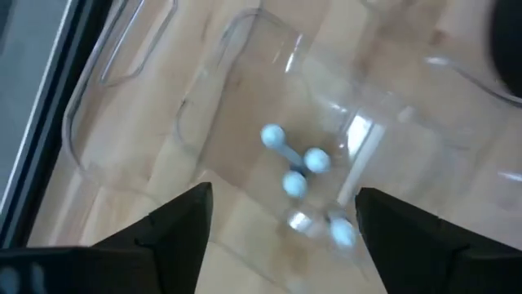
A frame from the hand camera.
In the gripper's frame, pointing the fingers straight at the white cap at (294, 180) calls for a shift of 14 mm right and 37 mm down.
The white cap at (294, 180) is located 97 mm from the end effector's fingertips.
